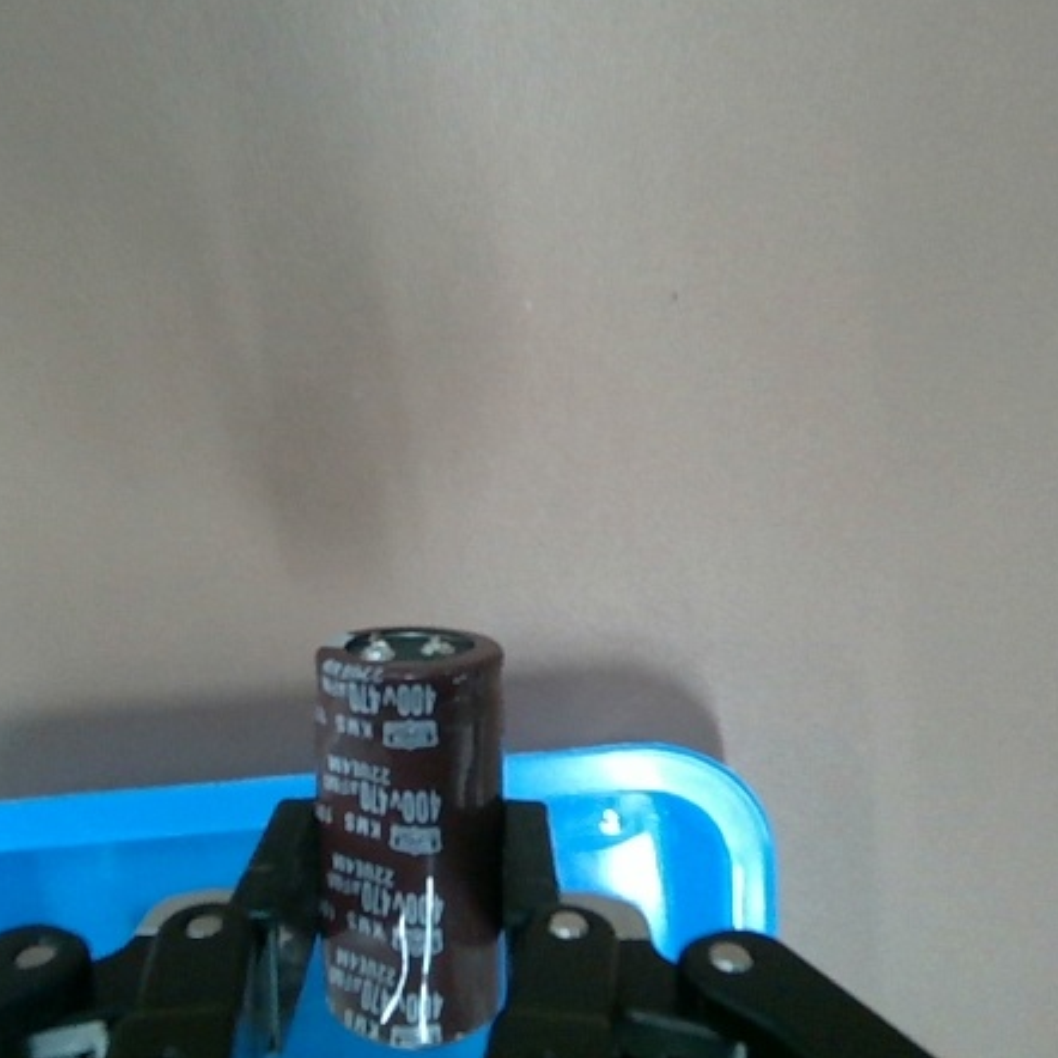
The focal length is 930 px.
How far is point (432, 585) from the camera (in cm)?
26.6
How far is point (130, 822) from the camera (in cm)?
24.4
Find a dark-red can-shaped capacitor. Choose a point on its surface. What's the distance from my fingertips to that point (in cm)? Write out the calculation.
Where the fingertips would meet: pixel (408, 887), depth ≈ 16.4 cm
Dark-red can-shaped capacitor: pixel (408, 700), depth ≈ 13.4 cm
Ahead = object depth − fingertip depth = 13.4 − 16.4 = -3.0 cm
Right of the fingertips ≈ 0.2 cm
Down from the fingertips ≈ -3.9 cm
Straight-line distance = √(ahead² + right² + down²) = √((-3.0)² + 0.2² + (-3.9)²) = 4.9 cm
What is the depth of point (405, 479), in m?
0.260
